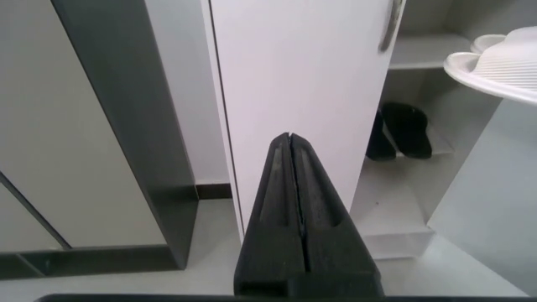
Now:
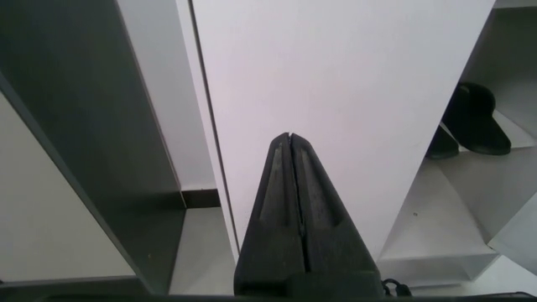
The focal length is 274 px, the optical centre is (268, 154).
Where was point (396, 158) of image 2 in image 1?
[346, 160]
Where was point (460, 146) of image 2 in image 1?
[398, 152]
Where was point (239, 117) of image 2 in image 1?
[244, 134]
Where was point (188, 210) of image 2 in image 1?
[200, 201]
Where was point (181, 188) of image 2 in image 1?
[195, 182]
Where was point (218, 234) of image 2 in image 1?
[225, 220]
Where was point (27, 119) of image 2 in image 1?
[115, 134]
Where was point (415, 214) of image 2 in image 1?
[377, 203]
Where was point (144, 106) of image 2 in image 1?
[172, 120]
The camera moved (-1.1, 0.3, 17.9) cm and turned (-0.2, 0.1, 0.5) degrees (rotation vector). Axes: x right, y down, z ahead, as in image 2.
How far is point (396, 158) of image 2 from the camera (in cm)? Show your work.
Same point in image 1: (346, 160)
Lens distortion: small
With the camera's turn undone = (346, 160) rotated by (0.2, -0.1, -0.5) degrees = (346, 158)
Parallax in x = 346 - 396 = -50 px
Pixels from centre = 346 - 268 = 78 px
Depth = (focal length · move right - pixels from centre · move ahead) / parallax = (274 · (-1.1) - 78 · 17.9) / (-50) = (-301.4 - 1396.2) / (-50) = -1697.6 / (-50) = 34.0 cm
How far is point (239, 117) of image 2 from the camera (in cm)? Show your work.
Same point in image 1: (244, 134)
Lens distortion: small
With the camera's turn undone = (244, 134) rotated by (0.2, -0.1, -0.5) degrees = (243, 133)
Parallax in y = 133 - 117 = 16 px
Pixels from centre = 133 - 154 = -21 px
Depth = (focal length · move down - pixels from centre · move ahead) / parallax = (274 · 0.3 - (-21) · 17.9) / 16 = (82.2 - (-375.9)) / 16 = 458.1 / 16 = 28.6 cm
